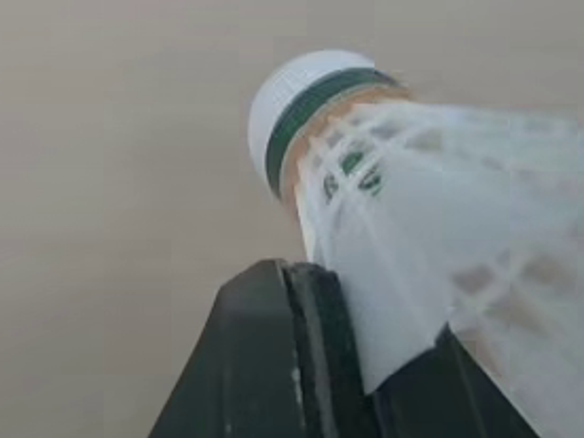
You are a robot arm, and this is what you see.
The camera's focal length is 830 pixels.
> i need the depth for the spot at pixel x=309, y=337
(in cm) Round it. Number only.
7
> which is nearer, the spot at pixel x=301, y=191 or the spot at pixel x=250, y=432
spot at pixel x=250, y=432
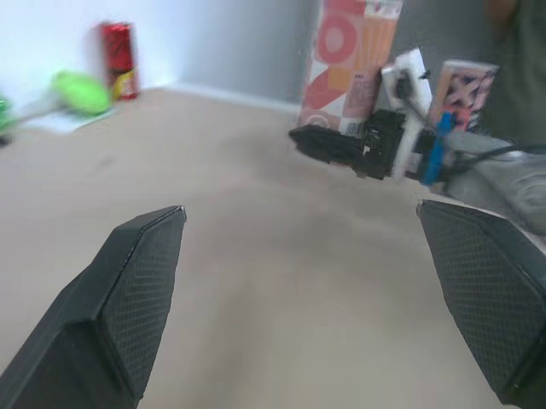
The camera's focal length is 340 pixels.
> i need the depth for the held tube near x=351, y=60
(in cm) Round it. Number only.
29
> which is nearer, the spot at pixel x=151, y=288 or the spot at pixel x=355, y=129
spot at pixel x=151, y=288
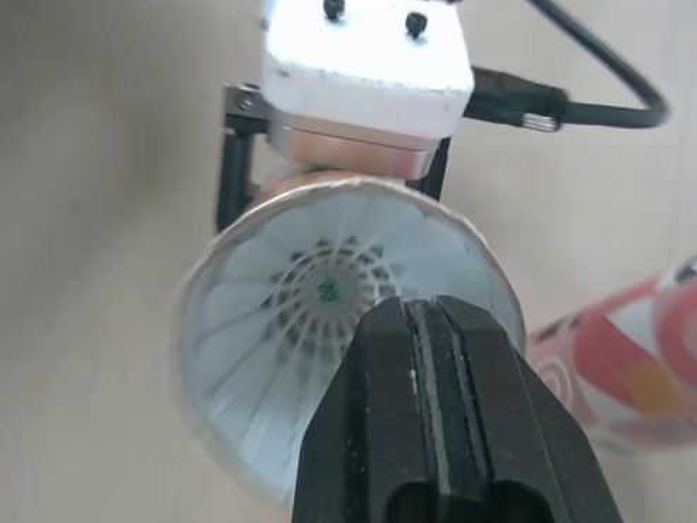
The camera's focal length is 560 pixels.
> i need the depth for the shuttlecock near x=324, y=290
(in cm) Round it. Number only.
13
> which is nearer, the spot at pixel x=13, y=9 or the spot at pixel x=403, y=276
spot at pixel x=403, y=276
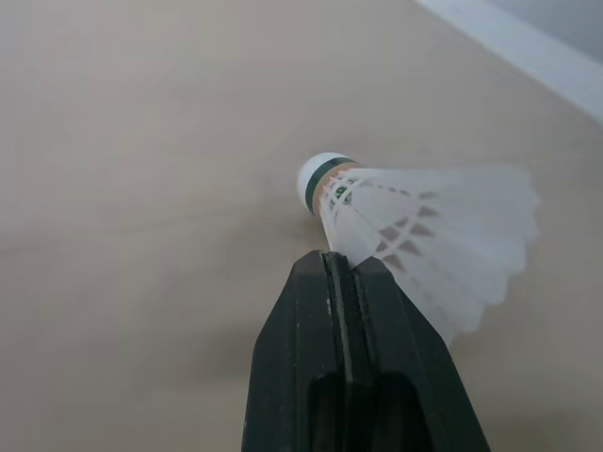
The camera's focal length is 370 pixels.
> i need the depth for the shuttlecock near x=404, y=236
(in cm) Round it. Number only.
13
> which is nearer, the spot at pixel x=308, y=210 or the spot at pixel x=273, y=324
spot at pixel x=273, y=324
